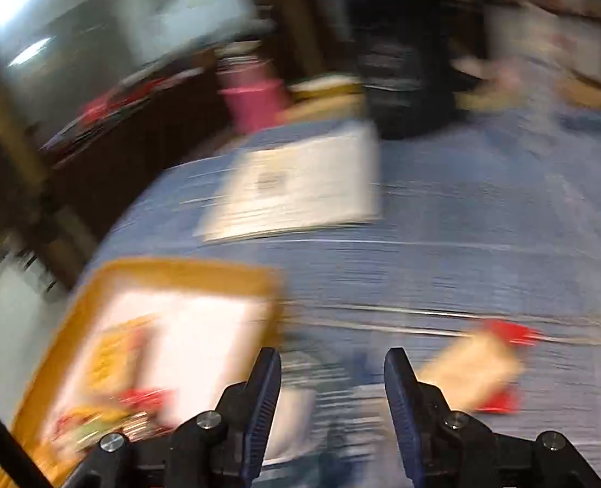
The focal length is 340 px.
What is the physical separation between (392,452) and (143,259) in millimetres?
274

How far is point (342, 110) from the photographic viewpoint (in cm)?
52.9

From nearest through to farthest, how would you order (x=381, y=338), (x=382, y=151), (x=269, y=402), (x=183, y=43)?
(x=269, y=402) → (x=381, y=338) → (x=382, y=151) → (x=183, y=43)

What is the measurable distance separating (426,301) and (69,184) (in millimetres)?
1293

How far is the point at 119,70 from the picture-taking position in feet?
4.002

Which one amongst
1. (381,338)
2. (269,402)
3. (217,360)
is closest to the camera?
(269,402)

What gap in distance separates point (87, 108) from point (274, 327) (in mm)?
1485

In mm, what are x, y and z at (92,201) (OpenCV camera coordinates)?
(-814, -178, 1120)

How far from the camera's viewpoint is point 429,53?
32.4 centimetres

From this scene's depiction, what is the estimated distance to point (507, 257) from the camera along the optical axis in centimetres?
22.2

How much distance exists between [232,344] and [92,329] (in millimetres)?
192

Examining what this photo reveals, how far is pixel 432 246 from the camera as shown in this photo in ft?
0.837

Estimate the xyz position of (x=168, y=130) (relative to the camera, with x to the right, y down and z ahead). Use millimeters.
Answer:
(-539, -462, 1227)

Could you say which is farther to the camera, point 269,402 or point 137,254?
point 137,254

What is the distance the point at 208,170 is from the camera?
1.665 ft

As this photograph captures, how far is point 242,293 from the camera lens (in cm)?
26.9

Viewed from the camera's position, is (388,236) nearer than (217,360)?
No

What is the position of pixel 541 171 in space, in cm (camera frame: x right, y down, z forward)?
(24.8, -8.2, 27.7)

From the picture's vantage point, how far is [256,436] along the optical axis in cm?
7.4

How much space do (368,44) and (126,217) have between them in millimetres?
499

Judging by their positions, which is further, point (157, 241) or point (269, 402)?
point (157, 241)

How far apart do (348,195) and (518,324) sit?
19.6 cm

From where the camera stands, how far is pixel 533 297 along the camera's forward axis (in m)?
0.190
